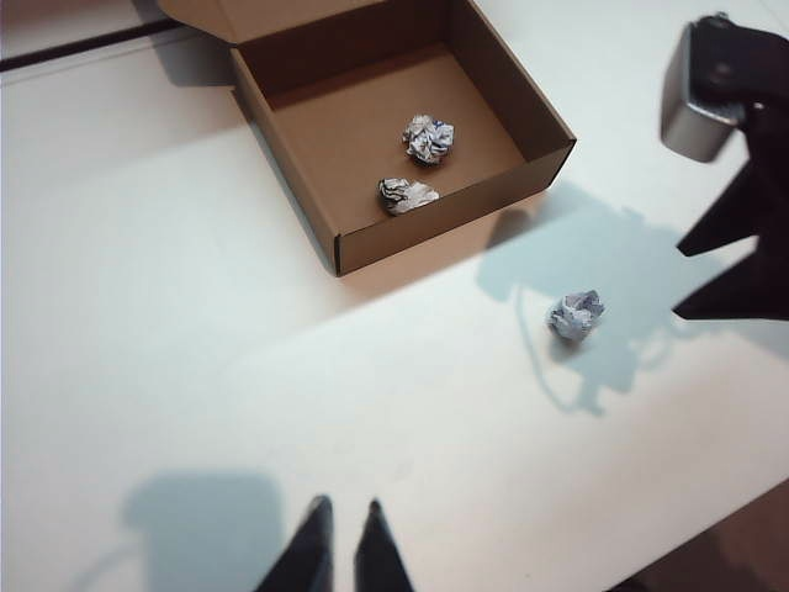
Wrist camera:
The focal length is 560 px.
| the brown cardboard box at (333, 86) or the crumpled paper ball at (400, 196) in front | the crumpled paper ball |
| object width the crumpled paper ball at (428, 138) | 4.1 centimetres |
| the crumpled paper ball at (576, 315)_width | 4.3 centimetres |
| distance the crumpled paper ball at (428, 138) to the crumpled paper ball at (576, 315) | 18.9 centimetres |
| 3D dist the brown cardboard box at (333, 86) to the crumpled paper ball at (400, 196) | 14.3 centimetres |
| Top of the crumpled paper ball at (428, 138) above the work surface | 2.5 centimetres |
